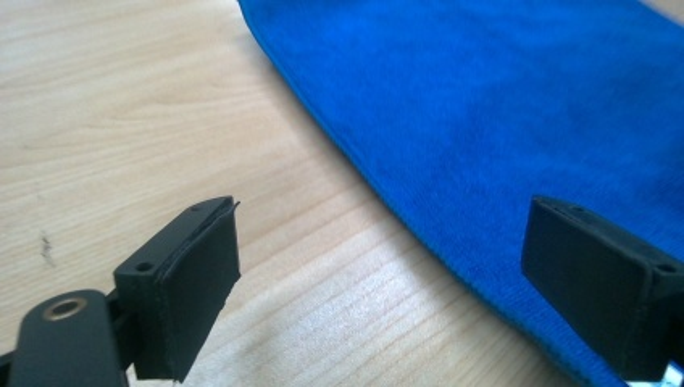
<question>What's the distance to the spot at pixel x=116, y=71 from the camera position? No need to be exact.</question>
<answer>0.20 m</answer>
<question>is the spot at pixel x=137, y=252 closer than 0.04 m to the camera
Yes or no?</question>
<answer>No</answer>
<question>How long would a straight line from the spot at pixel x=116, y=71 to the spot at pixel x=478, y=186 be? No need to be exact.</question>
<answer>0.21 m</answer>
<question>Taking depth into account, what's the distance between the spot at pixel x=152, y=257 and the spot at pixel x=542, y=65? No need to be exact.</question>
<answer>0.25 m</answer>
